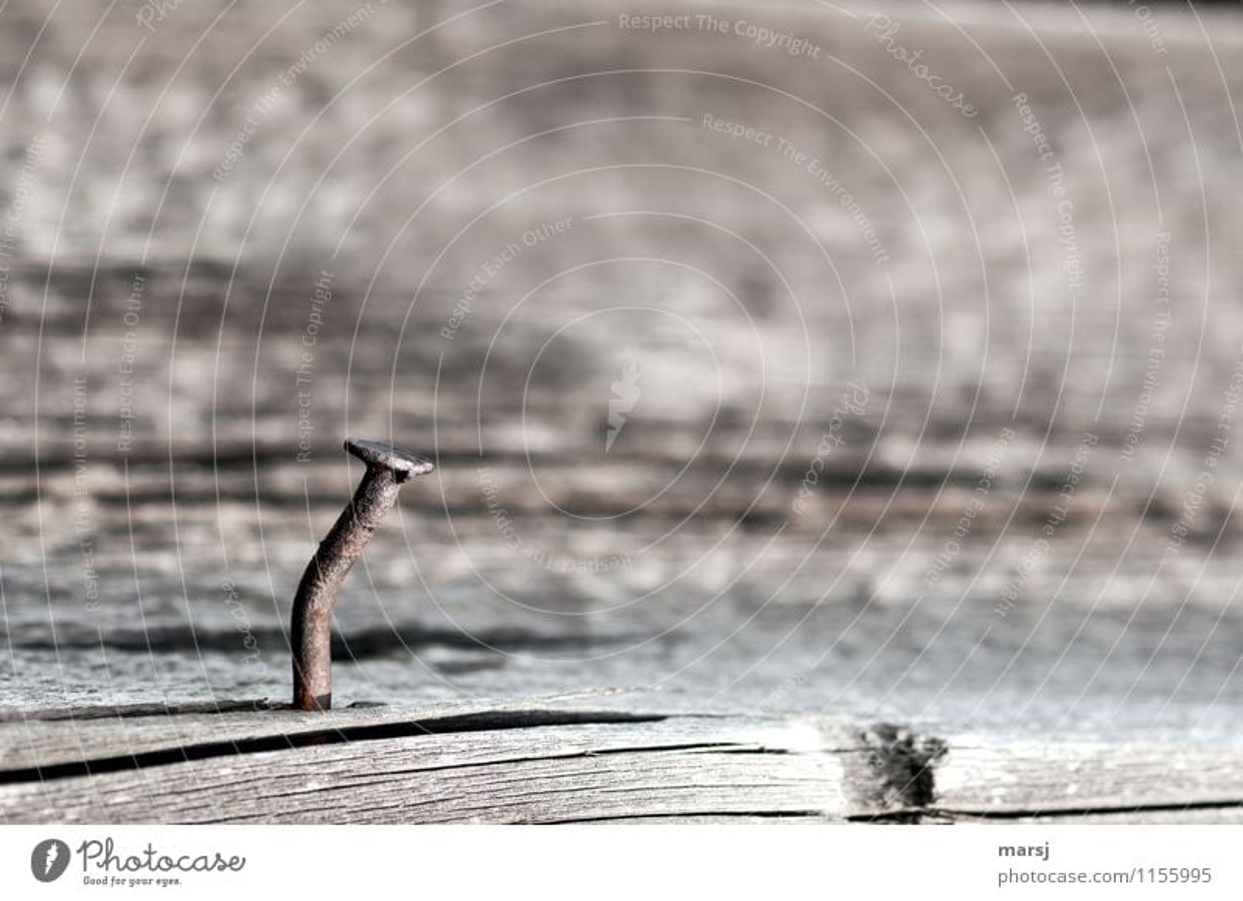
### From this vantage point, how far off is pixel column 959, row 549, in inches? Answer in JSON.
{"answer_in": 11}

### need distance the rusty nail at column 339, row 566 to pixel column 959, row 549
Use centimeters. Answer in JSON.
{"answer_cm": 11}

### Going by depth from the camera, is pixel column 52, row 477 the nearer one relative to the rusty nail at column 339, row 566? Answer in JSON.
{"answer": false}

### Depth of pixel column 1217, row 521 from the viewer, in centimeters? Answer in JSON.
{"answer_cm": 28}

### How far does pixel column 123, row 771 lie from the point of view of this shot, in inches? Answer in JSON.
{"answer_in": 7}

